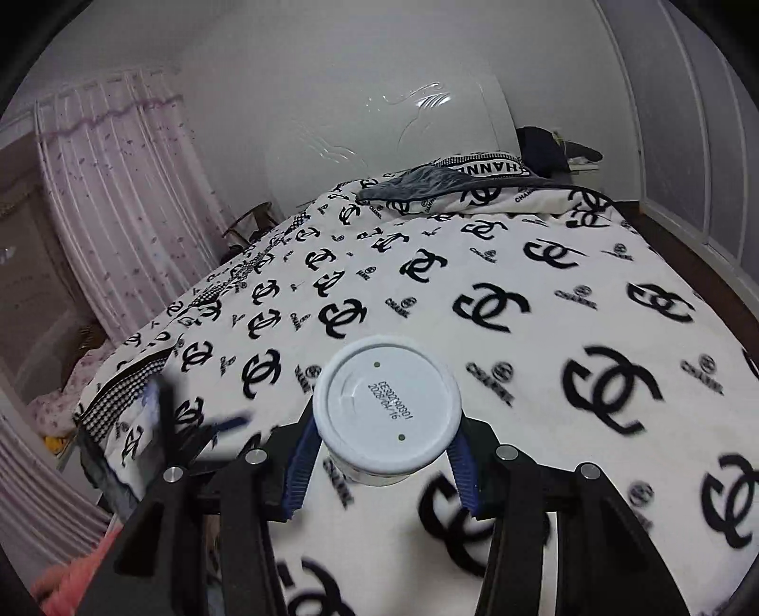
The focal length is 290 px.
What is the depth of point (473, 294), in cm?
43.0
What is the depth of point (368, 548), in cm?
20.7
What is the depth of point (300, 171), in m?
1.874
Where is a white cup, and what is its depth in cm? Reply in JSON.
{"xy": [385, 403], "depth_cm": 9.4}
